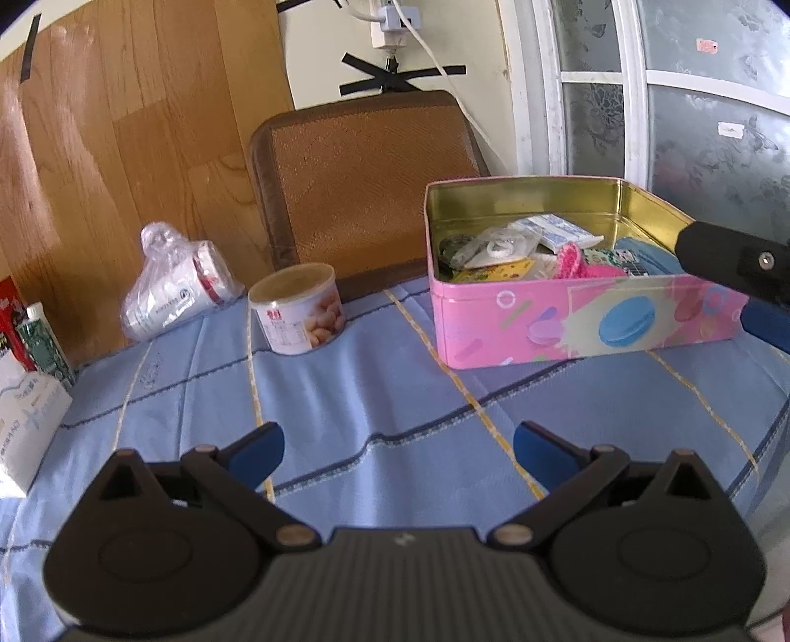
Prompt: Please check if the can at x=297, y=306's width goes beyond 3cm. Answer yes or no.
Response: Yes.

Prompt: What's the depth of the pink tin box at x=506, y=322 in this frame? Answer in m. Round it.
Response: The pink tin box at x=506, y=322 sits about 0.23m away.

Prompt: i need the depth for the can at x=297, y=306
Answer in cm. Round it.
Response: Close to 28cm.

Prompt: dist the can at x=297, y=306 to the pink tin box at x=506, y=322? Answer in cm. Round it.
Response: About 16cm.

